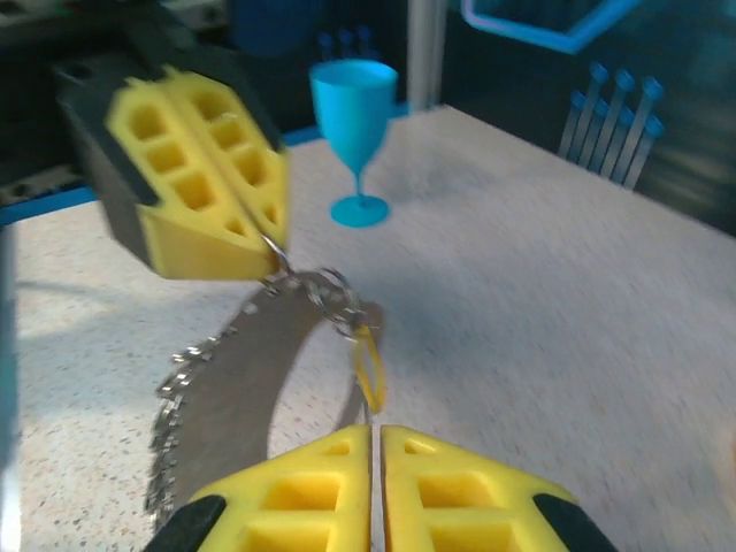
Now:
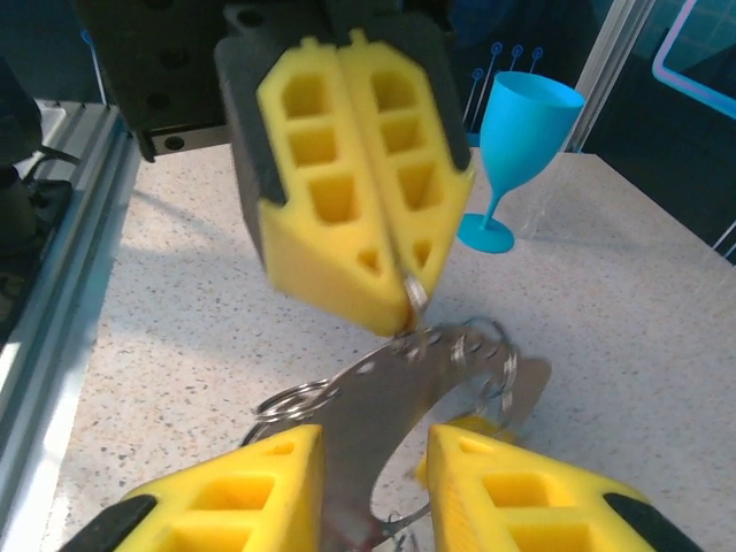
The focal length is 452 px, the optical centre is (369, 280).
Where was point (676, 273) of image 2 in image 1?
[534, 189]
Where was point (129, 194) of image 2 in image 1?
[15, 288]
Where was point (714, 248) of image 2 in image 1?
[560, 156]
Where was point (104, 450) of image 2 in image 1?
[57, 522]
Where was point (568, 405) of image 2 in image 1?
[461, 333]
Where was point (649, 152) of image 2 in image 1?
[488, 91]
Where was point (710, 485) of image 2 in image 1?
[583, 355]
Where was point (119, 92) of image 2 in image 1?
moved
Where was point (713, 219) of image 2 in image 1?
[553, 132]
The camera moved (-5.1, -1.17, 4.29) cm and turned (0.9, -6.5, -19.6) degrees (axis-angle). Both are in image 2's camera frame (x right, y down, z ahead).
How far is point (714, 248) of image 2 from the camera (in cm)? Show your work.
Same point in image 1: (560, 156)
Lens distortion: small
Corrected for the turn = (560, 156) rotated by (-0.9, 6.5, 19.6) degrees = (654, 240)
Parallax in x = 654 - 714 = -60 px
Pixels from centre = 654 - 369 = 285 px
Depth = (focal length × move right - pixels from centre × move ahead) / parallax = (452 × (-5.1) - 285 × 4.29) / (-60) = (-2305.2 - 1222.65) / (-60) = -3527.85 / (-60) = 58.8 cm
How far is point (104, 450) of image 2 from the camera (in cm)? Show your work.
Same point in image 1: (57, 522)
Lens distortion: small
Corrected for the turn = (57, 522) rotated by (-0.9, 6.5, 19.6) degrees = (67, 410)
Parallax in y = 410 - 450 = -40 px
Pixels from centre = 410 - 280 = 130 px
Depth = (focal length × move down - pixels from centre × move ahead) / parallax = (452 × (-1.17) - 130 × 4.29) / (-40) = (-528.84 - 557.7) / (-40) = -1086.54 / (-40) = 27.2 cm
